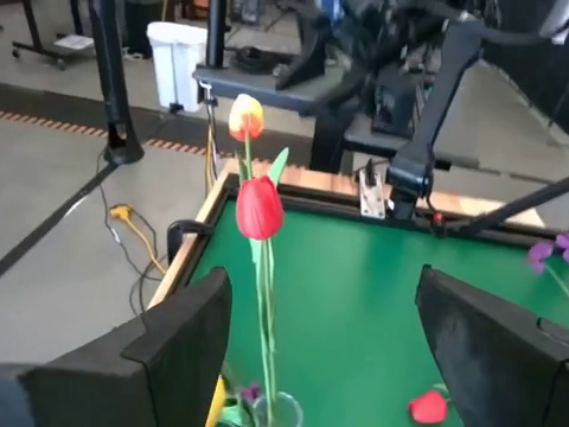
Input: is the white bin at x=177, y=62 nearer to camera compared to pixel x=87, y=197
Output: no
